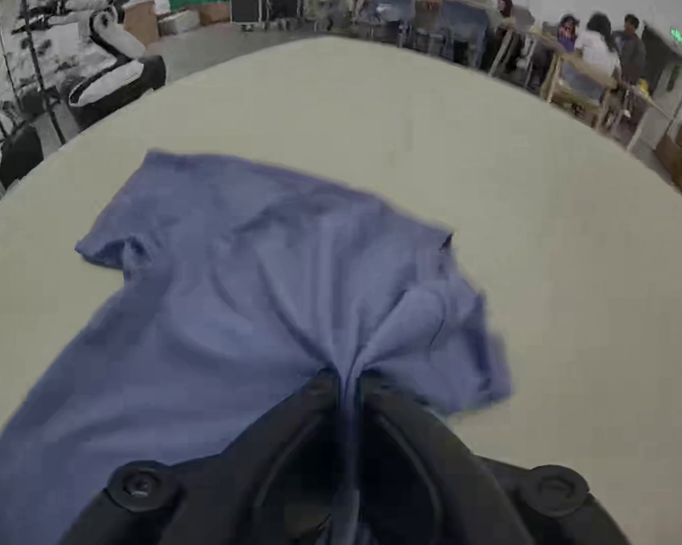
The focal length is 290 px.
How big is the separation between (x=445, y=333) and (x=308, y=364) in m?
0.08

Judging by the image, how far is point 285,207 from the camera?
0.21 metres

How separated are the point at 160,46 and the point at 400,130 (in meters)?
5.82

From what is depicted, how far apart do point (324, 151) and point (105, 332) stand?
0.30m

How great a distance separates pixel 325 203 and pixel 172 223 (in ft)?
0.41

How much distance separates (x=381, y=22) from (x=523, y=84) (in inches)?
76.49

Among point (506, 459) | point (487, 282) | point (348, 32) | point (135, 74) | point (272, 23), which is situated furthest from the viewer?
point (272, 23)

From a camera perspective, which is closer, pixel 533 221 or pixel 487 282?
pixel 487 282

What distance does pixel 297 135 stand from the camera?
350 mm

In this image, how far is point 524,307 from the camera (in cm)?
22.1

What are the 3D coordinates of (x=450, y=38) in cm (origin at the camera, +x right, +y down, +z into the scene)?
(101.9, -216.7, 192.2)

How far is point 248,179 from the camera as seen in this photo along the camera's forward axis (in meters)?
0.26

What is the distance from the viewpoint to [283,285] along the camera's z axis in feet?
0.55

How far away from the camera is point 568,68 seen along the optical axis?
1.40 meters

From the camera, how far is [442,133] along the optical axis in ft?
1.28

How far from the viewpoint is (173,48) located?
10.097 feet

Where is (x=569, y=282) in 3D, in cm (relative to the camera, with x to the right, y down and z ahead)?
(24.0, 1.5, 24.0)

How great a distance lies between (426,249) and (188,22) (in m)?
7.37

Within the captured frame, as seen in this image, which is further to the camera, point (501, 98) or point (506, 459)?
point (501, 98)

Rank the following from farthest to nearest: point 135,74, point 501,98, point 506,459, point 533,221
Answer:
1. point 135,74
2. point 501,98
3. point 533,221
4. point 506,459

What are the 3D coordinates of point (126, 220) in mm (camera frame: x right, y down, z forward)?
(-187, -41, 201)

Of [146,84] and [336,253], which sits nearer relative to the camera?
[336,253]

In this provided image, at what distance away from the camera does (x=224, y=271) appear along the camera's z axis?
0.571ft
